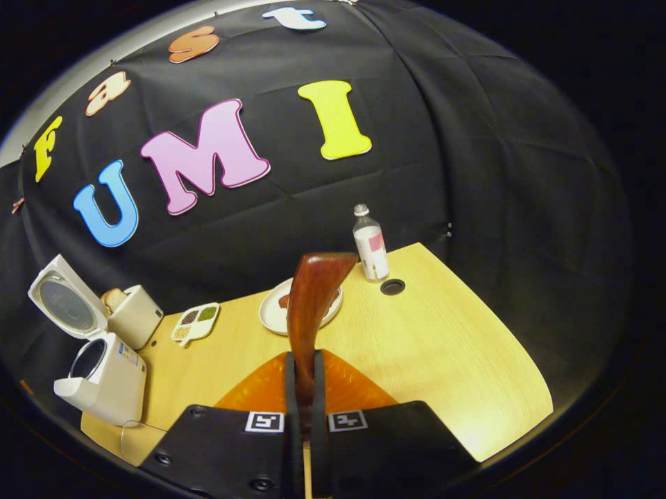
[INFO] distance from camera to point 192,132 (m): 0.467
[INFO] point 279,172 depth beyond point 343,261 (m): 0.480
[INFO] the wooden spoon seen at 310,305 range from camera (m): 0.103
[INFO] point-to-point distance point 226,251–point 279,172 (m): 0.327
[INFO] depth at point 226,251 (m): 0.648
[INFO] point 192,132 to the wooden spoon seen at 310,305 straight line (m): 0.680
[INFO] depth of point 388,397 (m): 0.081
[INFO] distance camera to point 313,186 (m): 0.616
